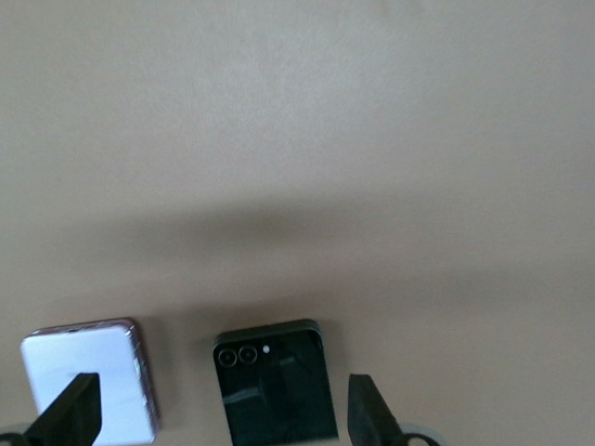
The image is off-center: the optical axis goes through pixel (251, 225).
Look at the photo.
How far is the white phone from the closed-fingertip point along each camera axis (x right, y down, z forward)? Report x, y, z in centimetres, measured from the fingertips.
(-8.4, 1.6, 10.3)

